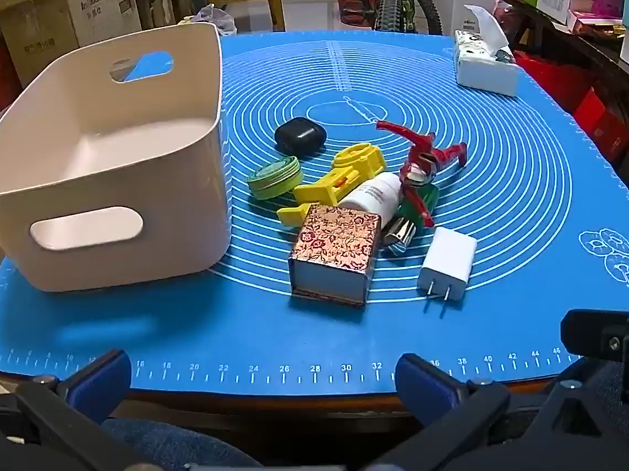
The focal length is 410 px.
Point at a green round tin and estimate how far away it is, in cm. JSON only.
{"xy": [274, 176], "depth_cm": 33.3}
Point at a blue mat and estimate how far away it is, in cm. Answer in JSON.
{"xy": [512, 228], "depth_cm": 31.9}
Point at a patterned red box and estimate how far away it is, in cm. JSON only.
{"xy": [333, 253], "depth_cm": 26.7}
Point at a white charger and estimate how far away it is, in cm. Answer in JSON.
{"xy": [447, 264], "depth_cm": 27.1}
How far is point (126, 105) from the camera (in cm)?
45.6
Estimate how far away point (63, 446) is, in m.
0.066
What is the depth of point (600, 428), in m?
0.057
